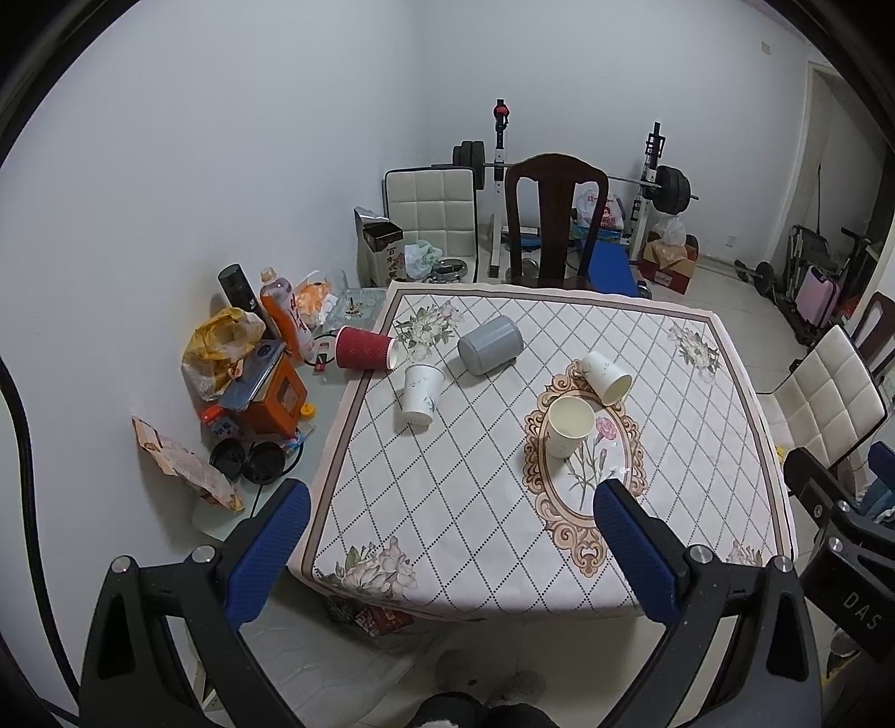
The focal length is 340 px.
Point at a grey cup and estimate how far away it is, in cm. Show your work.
Location: (495, 342)
Edge pixels: (462, 361), (518, 330)
Size in pixels = sqrt((518 - 462)^2 + (361 - 330)^2) = 64 px
Actual size: about 12.0 cm
Depth = focal length * actual size / size in pixels = 340 * 12.0 / 64 = 63.8 cm
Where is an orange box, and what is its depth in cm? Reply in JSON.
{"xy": [274, 410], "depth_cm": 53.9}
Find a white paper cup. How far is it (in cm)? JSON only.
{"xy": [570, 415], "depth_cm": 49.5}
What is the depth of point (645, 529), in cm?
7.8
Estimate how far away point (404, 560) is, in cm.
44.9
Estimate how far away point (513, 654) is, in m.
0.837
